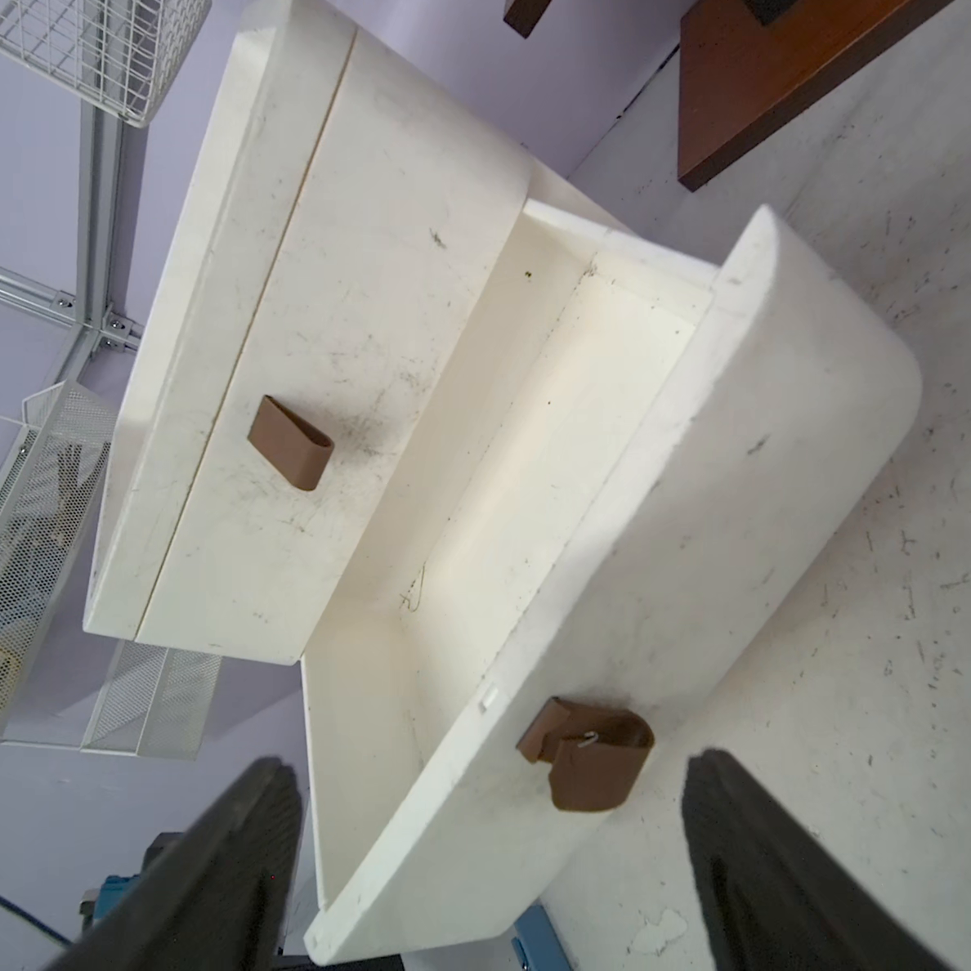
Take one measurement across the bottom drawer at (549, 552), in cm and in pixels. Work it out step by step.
True size ≈ 25.4 cm
Edges: (318, 876), (783, 225)
Size in pixels = √((783 - 318)² + (876 - 225)²) = 800 px
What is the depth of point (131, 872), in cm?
59.0
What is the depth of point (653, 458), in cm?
13.3
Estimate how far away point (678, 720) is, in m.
0.19
